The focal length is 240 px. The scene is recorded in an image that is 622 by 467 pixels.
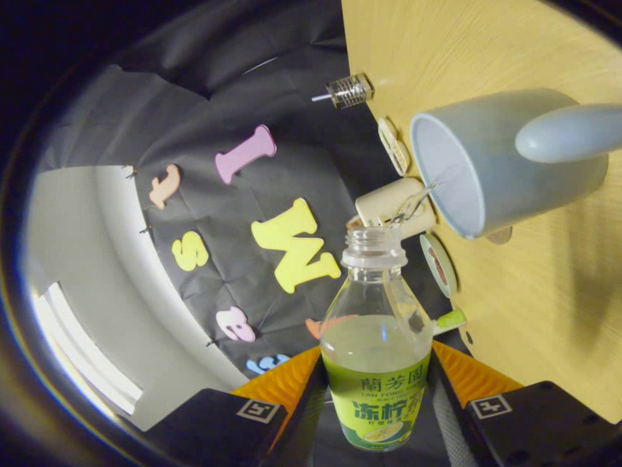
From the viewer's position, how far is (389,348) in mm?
87

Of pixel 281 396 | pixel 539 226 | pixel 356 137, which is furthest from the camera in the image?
pixel 356 137

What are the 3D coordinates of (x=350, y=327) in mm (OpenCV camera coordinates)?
(16, 49, 97)

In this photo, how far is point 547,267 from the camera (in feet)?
0.42

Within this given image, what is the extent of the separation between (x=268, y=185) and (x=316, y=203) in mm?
208

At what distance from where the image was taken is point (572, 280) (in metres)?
0.09

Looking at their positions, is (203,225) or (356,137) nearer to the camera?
(356,137)

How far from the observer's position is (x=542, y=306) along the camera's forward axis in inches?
5.53

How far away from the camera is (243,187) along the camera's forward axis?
904 millimetres

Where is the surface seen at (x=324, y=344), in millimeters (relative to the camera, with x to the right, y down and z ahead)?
(4, 61, 103)

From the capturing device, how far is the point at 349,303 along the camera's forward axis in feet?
0.34

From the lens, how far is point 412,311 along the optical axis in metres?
0.10

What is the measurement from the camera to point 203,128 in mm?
923

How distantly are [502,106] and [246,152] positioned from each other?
0.93 metres

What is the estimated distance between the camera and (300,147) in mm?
791

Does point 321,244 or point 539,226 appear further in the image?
point 321,244

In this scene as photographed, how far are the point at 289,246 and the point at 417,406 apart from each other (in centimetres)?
82.0

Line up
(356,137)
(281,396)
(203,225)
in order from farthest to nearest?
(203,225), (356,137), (281,396)

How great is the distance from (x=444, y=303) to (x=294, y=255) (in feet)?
2.04

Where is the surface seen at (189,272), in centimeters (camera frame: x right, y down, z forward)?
(-60.7, 19.6, 101.8)

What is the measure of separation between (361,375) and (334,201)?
742mm

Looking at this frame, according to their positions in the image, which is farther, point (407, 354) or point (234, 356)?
point (234, 356)

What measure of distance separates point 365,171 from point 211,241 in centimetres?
70.2
